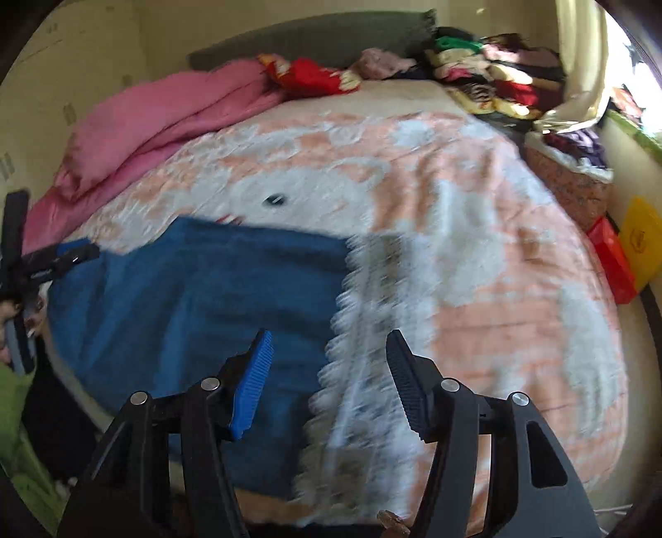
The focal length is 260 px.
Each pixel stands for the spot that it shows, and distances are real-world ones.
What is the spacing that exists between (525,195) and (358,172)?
0.787 ft

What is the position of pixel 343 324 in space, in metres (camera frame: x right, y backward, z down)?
(0.010, -0.169, 0.036)

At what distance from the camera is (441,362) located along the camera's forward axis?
0.153m

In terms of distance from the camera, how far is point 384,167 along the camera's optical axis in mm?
338

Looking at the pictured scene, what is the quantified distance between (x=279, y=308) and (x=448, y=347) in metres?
0.127

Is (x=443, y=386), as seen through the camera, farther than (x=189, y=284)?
No

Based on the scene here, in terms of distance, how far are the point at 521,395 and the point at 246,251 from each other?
8.99 inches

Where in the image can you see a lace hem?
(364, 331)

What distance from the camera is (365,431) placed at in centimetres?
12.2

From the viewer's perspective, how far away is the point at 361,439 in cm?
12.0

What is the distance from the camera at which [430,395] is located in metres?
0.071

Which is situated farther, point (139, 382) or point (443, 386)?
point (139, 382)

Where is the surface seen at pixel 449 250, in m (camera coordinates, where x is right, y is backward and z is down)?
(0.110, -0.212, -0.019)

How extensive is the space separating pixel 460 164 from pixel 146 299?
447 mm

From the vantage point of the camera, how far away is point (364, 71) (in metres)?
1.206

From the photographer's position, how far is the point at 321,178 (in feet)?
1.109

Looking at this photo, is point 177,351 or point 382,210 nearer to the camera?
point 177,351

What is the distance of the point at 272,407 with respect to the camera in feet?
0.474
